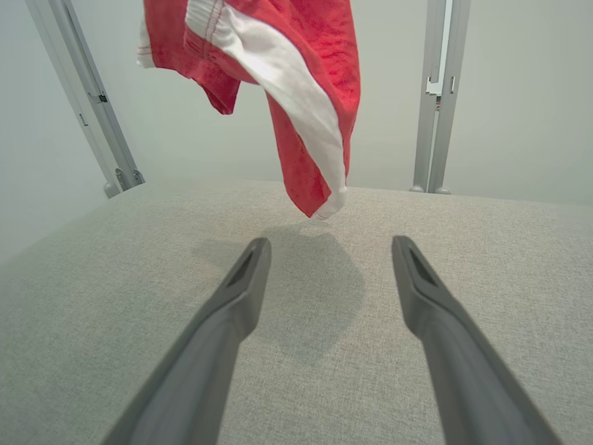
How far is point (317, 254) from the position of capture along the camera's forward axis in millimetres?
371

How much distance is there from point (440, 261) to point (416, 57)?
0.511 m

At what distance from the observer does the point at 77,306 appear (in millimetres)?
365

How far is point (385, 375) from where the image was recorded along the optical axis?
240mm

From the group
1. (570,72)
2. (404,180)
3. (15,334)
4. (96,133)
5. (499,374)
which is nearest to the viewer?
(499,374)

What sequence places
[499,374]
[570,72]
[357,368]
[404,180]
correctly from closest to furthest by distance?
[499,374], [357,368], [570,72], [404,180]

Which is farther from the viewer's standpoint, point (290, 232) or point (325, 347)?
point (290, 232)

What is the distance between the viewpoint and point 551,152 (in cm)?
61.7

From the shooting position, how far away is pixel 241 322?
3.29 inches

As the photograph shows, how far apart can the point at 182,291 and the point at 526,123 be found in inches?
28.82

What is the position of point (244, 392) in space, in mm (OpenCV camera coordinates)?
(-42, 139, 252)

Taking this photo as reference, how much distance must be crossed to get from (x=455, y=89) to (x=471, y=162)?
0.570 ft

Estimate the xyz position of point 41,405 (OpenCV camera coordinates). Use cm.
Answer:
(-23.2, 16.6, 28.2)

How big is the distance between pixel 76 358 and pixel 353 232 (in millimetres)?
329

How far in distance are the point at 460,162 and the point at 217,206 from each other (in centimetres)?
57.1

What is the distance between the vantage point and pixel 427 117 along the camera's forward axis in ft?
2.255

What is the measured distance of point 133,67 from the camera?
919 mm

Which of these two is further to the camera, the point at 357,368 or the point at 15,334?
the point at 15,334

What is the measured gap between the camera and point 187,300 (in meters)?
0.341

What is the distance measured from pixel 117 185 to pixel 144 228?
700mm

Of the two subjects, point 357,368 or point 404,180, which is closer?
point 357,368

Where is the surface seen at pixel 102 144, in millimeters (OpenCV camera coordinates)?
(-616, -249, 1007)

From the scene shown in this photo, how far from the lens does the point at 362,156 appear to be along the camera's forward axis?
0.796 meters
